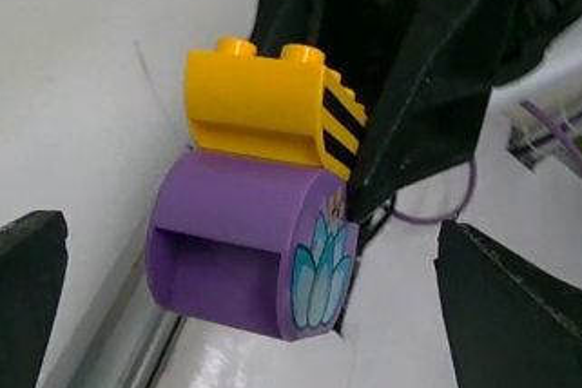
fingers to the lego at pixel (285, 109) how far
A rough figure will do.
approx. 3 centimetres
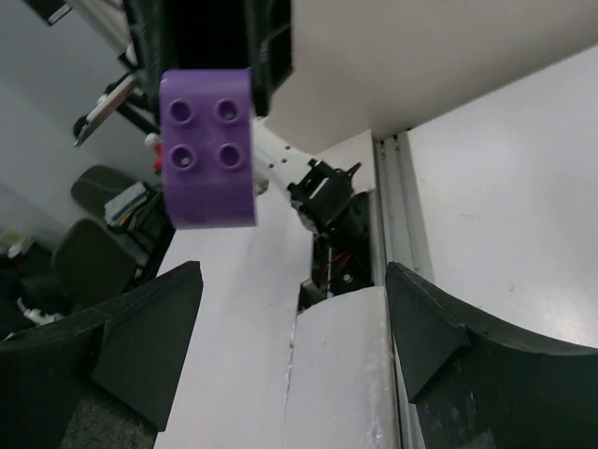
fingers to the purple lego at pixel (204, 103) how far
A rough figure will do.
approx. 7 centimetres
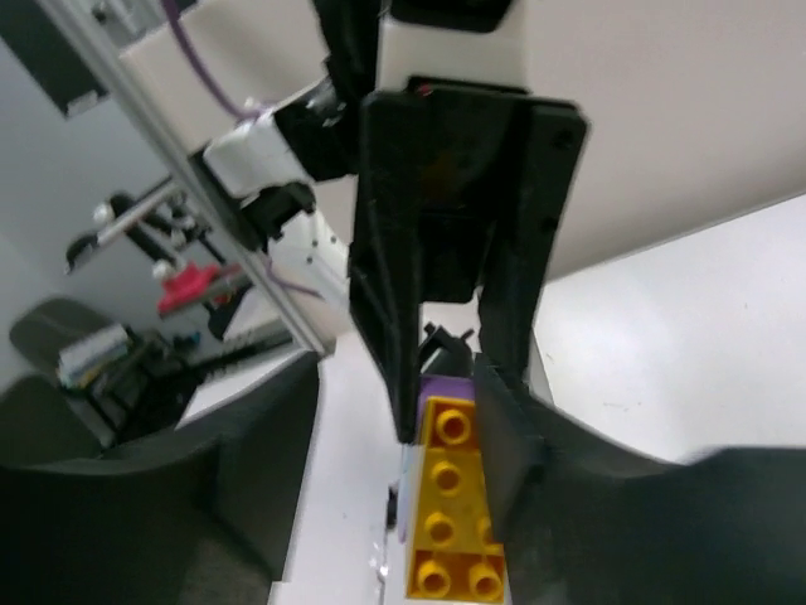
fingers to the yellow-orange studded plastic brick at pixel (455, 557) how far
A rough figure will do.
approx. 7 centimetres
